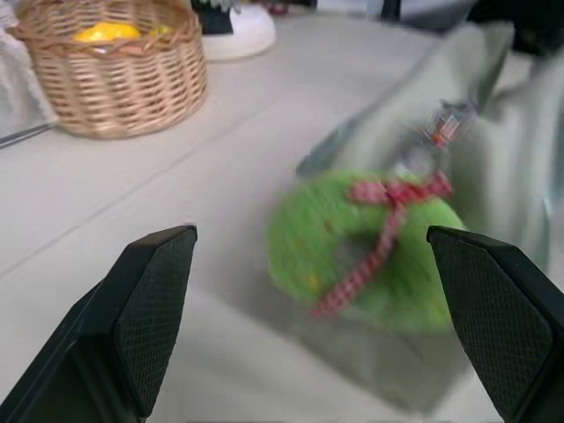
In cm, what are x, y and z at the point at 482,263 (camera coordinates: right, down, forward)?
(4.4, 1.1, 7.7)

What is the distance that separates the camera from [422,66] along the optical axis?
0.18 m

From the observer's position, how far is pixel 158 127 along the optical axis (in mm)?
384

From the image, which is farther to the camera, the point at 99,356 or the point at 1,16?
the point at 1,16

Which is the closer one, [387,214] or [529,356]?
[529,356]

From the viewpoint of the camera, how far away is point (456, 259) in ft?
0.29

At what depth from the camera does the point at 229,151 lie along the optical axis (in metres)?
0.37

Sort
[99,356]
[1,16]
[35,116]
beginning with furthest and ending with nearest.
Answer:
1. [35,116]
2. [1,16]
3. [99,356]

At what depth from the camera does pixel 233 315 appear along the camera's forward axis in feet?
0.75

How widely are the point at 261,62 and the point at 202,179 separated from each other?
304 mm

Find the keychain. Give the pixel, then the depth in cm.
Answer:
[370,248], 12.0 cm

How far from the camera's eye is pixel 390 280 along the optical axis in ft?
0.39

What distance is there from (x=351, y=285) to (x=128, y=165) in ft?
0.98

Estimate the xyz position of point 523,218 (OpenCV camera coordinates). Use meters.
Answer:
(0.080, 0.001, 0.114)

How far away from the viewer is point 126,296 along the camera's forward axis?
63 millimetres

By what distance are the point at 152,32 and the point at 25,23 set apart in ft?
0.46

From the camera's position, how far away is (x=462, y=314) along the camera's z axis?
85 millimetres
